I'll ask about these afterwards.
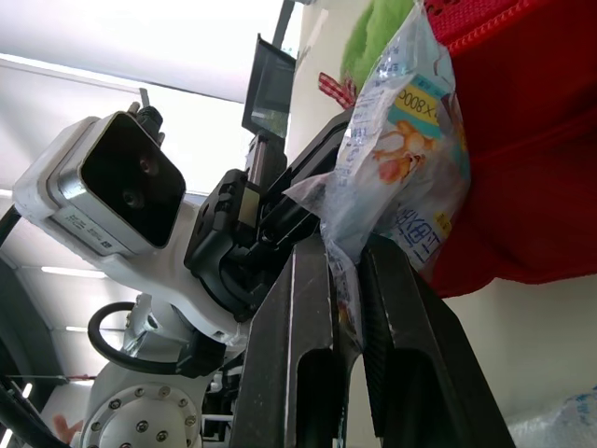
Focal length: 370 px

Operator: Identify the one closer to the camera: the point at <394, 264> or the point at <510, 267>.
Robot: The point at <394, 264>
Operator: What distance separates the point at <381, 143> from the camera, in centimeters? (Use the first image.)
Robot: Roughly 7.6 cm
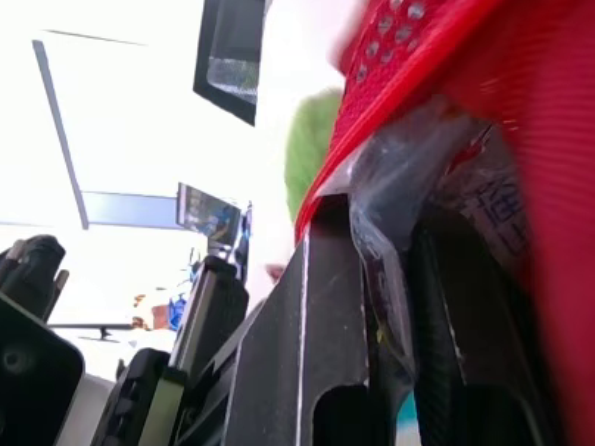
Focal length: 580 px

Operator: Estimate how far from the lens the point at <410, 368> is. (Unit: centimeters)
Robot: Roughly 6.7 cm
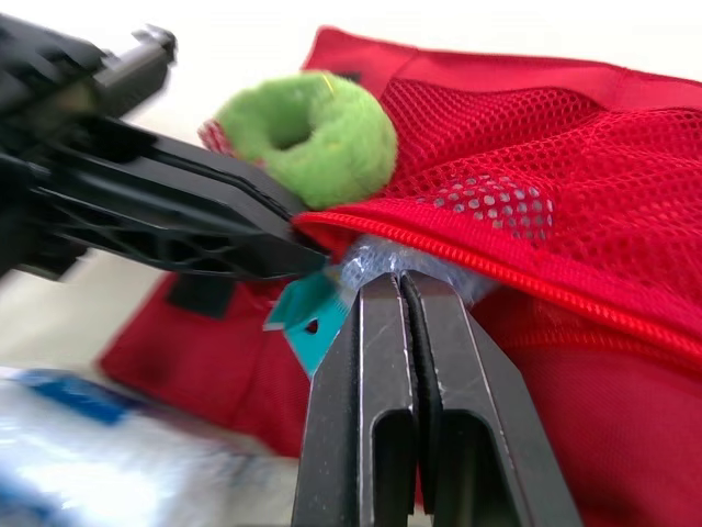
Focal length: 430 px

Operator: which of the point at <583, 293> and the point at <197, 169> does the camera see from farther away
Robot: The point at <197, 169>
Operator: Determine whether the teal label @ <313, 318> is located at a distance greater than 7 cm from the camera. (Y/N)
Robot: Y
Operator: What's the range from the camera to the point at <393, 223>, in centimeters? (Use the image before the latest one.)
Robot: Roughly 7.6 cm
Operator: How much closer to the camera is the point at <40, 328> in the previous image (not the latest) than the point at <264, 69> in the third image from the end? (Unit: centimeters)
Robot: 79.1 cm
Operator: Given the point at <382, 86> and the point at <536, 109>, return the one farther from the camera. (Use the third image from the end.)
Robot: The point at <536, 109>
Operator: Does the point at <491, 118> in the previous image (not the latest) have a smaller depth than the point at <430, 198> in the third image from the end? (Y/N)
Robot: Y
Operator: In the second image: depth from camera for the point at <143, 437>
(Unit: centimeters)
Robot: Roughly 14.0 cm
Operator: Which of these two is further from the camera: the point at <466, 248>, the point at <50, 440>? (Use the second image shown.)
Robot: The point at <50, 440>
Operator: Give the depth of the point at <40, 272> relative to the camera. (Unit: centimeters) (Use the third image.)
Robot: Roughly 12.0 cm
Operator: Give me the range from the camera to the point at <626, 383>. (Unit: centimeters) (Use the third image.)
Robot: Roughly 8.5 cm
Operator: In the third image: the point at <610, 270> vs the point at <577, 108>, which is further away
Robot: The point at <577, 108>
